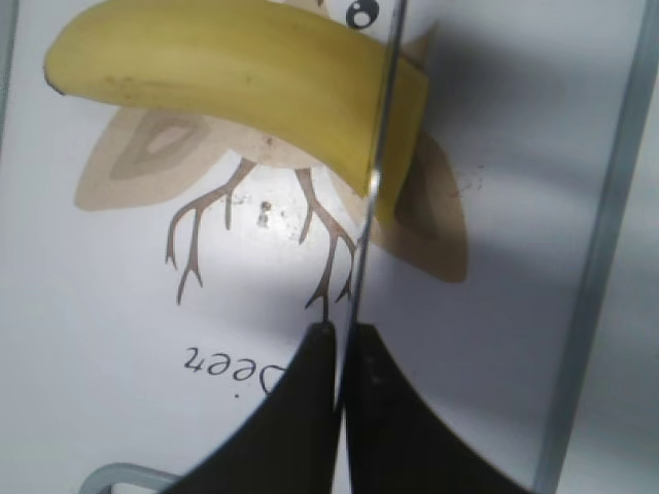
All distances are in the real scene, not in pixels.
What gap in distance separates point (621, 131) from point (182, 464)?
17.9cm

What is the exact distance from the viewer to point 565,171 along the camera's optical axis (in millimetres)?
155

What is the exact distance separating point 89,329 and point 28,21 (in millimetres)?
101

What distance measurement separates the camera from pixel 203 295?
0.165 meters

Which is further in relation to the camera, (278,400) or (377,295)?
(377,295)

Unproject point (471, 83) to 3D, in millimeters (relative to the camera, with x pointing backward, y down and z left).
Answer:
(-155, -45, -42)

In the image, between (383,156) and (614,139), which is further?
(614,139)

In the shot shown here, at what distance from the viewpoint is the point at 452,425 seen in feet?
0.539

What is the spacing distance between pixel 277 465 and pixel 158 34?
10.2cm

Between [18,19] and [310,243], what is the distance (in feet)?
0.384

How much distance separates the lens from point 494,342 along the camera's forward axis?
162 millimetres

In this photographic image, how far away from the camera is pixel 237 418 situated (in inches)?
6.71

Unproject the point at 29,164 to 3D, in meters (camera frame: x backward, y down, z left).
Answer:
(-0.165, -0.022, 0.098)

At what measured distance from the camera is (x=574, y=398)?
163 millimetres

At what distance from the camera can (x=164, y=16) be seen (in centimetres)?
12.2

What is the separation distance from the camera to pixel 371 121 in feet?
0.415

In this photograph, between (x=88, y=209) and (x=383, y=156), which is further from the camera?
(x=88, y=209)

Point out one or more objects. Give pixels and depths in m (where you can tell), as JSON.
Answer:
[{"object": "banana", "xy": [228, 72], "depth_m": 0.123}, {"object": "grey loop handle", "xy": [114, 479]}]
